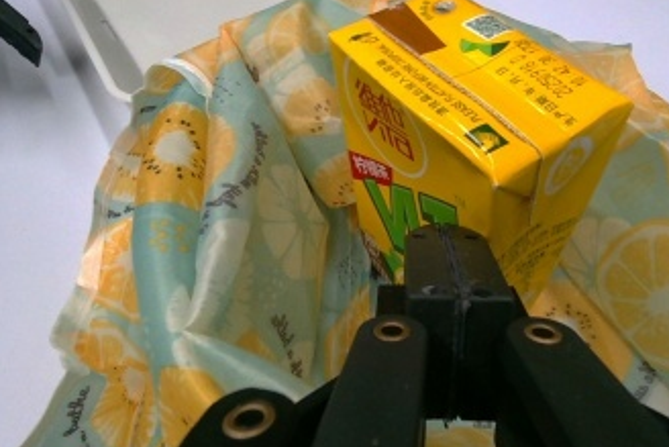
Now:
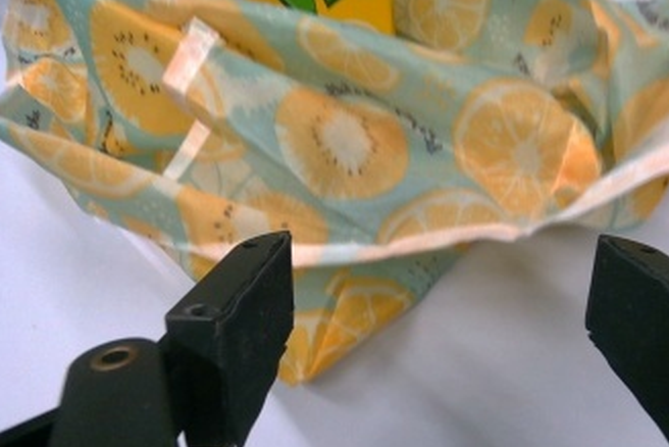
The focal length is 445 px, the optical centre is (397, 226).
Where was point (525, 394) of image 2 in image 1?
out of view
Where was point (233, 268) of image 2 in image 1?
on the gripper
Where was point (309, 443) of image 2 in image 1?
out of view
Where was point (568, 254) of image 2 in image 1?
out of view
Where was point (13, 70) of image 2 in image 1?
[96, 230]
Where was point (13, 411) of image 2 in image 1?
out of view
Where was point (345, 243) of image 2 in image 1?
out of view
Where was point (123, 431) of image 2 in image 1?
on the gripper
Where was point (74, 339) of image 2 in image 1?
out of view
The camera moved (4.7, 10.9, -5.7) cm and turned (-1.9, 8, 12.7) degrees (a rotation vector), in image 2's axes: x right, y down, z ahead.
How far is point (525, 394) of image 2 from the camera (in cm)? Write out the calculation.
Same point in image 1: out of view, so can't triangulate
Estimated depth ≈ 14.4 cm
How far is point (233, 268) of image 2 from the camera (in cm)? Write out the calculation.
Same point in image 1: it moves with the camera, so can't triangulate
Estimated depth ≈ 8.0 cm
